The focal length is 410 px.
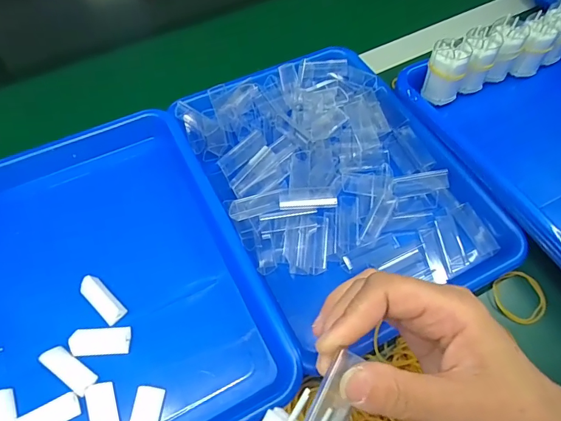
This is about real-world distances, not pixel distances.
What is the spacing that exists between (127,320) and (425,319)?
261mm

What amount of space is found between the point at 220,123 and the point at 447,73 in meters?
0.250

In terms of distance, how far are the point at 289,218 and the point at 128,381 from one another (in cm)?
19.5

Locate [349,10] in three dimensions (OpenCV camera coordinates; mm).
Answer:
(182, -531, 1090)

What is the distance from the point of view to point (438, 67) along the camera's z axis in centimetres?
44.4

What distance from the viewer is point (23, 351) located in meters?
0.352

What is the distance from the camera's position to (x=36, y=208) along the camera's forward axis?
417 mm

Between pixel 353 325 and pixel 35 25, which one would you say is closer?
pixel 353 325

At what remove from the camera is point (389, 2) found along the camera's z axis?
3.515ft

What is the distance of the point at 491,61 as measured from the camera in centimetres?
45.8

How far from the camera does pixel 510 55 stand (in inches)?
18.21

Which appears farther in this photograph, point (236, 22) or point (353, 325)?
point (236, 22)

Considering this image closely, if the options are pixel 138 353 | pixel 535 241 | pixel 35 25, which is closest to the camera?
pixel 138 353

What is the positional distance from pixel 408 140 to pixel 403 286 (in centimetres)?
29.1

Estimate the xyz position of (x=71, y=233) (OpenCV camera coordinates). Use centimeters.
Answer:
(-21.2, 2.4, 41.6)

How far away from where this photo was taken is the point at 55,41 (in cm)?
212.4

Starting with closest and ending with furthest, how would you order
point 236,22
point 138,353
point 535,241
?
point 138,353 → point 535,241 → point 236,22

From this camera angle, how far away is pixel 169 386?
33.0 cm

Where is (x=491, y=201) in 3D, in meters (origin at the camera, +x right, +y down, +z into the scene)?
(0.204, -0.009, 0.399)

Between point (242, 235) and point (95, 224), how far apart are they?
0.527ft

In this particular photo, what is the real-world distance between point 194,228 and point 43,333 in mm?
161

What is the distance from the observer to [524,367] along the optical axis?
7.49 inches

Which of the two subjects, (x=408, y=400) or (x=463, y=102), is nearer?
(x=408, y=400)
